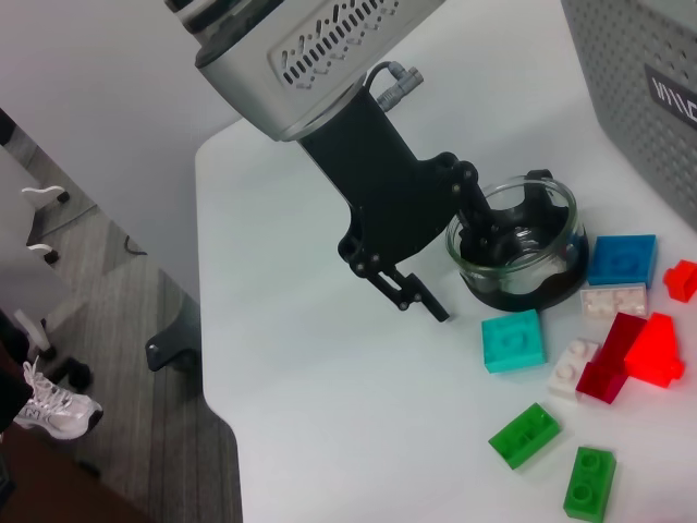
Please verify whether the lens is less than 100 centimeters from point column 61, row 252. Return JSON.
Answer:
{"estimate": false}
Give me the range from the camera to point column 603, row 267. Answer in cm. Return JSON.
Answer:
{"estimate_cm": 37.1}
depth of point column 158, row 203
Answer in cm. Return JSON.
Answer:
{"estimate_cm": 76.0}
